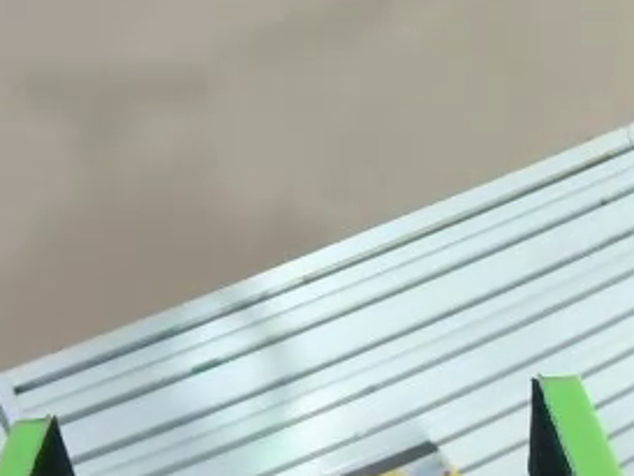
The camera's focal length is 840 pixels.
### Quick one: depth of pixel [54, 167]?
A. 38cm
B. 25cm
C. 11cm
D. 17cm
A.

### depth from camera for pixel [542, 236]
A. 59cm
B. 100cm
A.

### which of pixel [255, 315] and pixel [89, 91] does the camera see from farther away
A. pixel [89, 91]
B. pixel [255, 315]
B.

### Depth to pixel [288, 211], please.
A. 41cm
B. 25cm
A.

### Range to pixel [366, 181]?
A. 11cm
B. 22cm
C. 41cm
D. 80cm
C.

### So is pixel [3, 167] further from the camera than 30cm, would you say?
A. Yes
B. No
A.

